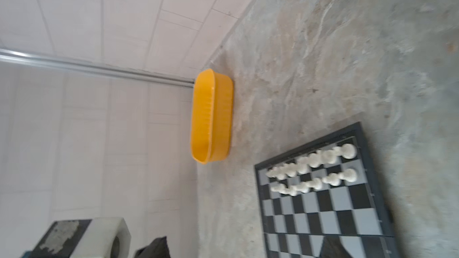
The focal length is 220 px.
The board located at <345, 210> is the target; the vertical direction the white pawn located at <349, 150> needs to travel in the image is down.
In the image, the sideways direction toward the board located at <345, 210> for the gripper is right.
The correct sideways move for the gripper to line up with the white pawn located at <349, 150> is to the right.
